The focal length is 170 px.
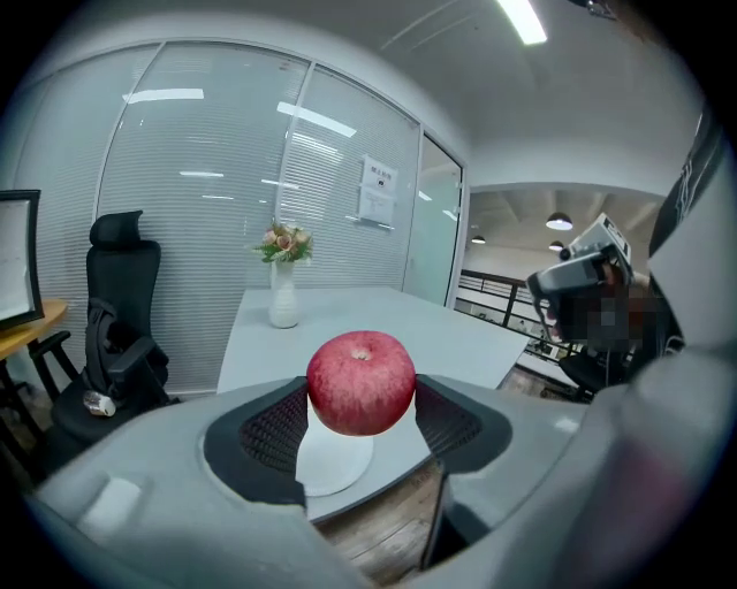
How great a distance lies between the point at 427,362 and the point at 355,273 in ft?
3.124

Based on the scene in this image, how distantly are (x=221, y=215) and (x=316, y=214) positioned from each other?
1.790ft

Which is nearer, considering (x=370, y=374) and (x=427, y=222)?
(x=370, y=374)

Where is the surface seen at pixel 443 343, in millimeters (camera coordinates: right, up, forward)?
(246, -164, 523)

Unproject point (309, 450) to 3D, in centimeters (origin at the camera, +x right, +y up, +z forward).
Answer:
(-7.3, -19.7, 16.6)

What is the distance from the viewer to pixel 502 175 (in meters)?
1.577

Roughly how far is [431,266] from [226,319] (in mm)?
1857

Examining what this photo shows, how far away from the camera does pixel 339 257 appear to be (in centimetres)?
117.0

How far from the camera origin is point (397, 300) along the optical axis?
101.9 cm

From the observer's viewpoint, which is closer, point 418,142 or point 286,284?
point 286,284

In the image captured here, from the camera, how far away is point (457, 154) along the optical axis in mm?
1693

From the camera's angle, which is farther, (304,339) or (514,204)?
(514,204)

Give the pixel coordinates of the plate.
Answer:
[331, 457]

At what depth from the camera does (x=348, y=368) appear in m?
0.088

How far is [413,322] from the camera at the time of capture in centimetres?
68.5

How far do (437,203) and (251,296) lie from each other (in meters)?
1.903

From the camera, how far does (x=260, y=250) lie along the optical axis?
0.397 m

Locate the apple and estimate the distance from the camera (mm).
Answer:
(361, 383), 82 mm

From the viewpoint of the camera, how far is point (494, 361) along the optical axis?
0.417m
